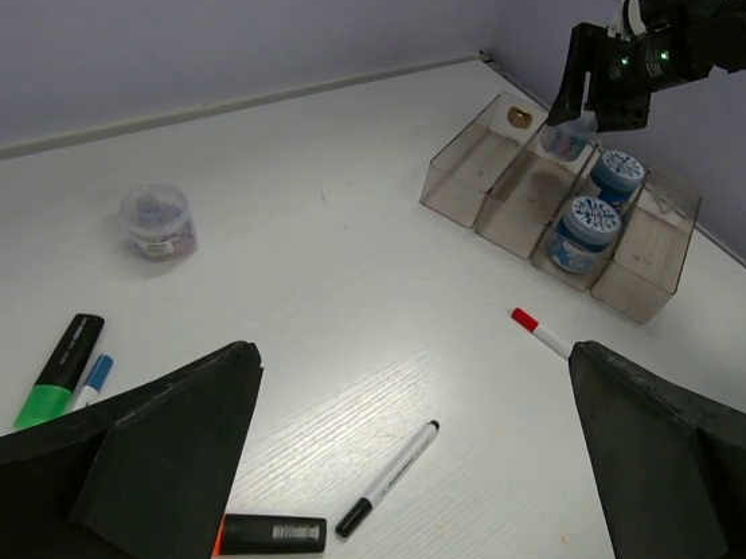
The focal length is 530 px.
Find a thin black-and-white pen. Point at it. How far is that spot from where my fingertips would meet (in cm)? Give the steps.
Where the fingertips would meet: at (413, 351), depth ≈ 14.9 cm
Thin black-and-white pen: at (386, 477), depth ≈ 42.2 cm
Ahead = object depth − fingertip depth = 42.2 − 14.9 = 27.3 cm
Right of the fingertips ≈ -3.2 cm
Down from the fingertips ≈ 13.2 cm
Straight-line distance = √(ahead² + right² + down²) = √(27.3² + (-3.2)² + 13.2²) = 30.5 cm
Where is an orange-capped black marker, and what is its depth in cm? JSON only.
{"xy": [269, 536], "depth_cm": 36.7}
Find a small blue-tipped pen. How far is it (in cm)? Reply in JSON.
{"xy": [92, 378], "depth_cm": 41.1}
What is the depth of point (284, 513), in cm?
39.1
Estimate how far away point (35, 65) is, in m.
0.535
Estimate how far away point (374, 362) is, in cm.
49.2
